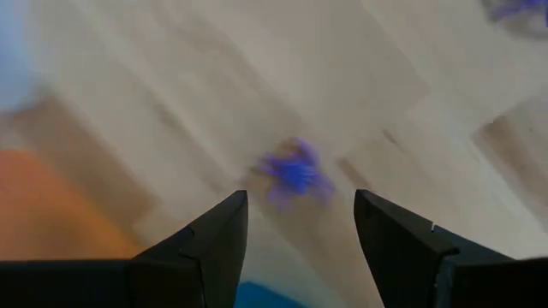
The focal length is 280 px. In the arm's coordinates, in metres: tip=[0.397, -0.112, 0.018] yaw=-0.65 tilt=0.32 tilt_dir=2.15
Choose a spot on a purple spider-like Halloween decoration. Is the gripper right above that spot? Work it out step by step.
Purple spider-like Halloween decoration: at (294, 169)
Going straight down, the gripper lands at: (316, 182)
Offset right in the picture ≈ -0.010 m
Offset up in the picture ≈ 0.005 m
Picture right, in the arm's axes = (cos(yaw), sin(yaw)) = (cos(-0.65), sin(-0.65)) = (0.796, -0.605)
Picture up, in the arm's axes = (-sin(yaw), cos(yaw)) = (0.605, 0.796)
Move = offset right * picture right + offset up * picture up = -0.010 * (0.796, -0.605) + 0.005 * (0.605, 0.796) = (-0.005, 0.010) m
Target = tip + move = (0.397, -0.112) + (-0.005, 0.010) = (0.392, -0.102) m
Distance to move = sqrt((-0.005)^2 + 0.010^2) = 0.011 m
Lined up (within 0.02 m)? 0.011 < 0.02, so yes
